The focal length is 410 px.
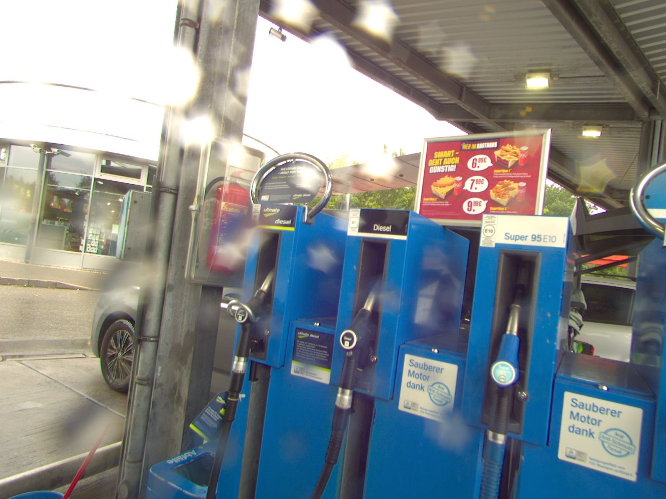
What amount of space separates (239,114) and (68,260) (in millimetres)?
13824

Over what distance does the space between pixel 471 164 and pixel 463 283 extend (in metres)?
0.47

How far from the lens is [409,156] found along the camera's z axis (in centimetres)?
128

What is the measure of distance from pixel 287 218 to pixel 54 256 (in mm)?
14755

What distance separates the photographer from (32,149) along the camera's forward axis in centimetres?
1322

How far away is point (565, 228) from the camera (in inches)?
41.4

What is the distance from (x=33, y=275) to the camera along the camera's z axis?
10.5 meters

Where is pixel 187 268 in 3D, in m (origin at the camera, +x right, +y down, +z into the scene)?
(-0.70, 0.09, 2.02)

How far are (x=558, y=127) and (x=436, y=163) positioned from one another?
356mm

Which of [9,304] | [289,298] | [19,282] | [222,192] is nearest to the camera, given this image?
[222,192]

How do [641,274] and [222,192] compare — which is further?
[222,192]

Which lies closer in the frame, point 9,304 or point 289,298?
point 289,298

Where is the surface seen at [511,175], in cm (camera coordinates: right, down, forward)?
(56, -23, 128)

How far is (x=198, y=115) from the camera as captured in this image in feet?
6.82

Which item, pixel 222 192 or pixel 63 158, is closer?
pixel 222 192

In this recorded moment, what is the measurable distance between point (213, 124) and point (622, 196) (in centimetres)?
1552

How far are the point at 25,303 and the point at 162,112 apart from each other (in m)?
7.36

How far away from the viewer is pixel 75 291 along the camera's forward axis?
9734 millimetres

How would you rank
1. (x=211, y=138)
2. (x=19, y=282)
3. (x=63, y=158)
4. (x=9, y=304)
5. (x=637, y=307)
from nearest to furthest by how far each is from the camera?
(x=637, y=307) < (x=211, y=138) < (x=9, y=304) < (x=19, y=282) < (x=63, y=158)

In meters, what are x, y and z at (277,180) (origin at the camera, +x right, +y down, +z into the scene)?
(-0.18, -0.21, 1.32)

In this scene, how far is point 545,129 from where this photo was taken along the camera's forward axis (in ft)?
3.91

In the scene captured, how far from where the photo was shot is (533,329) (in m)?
2.16

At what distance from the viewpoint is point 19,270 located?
11.1 meters
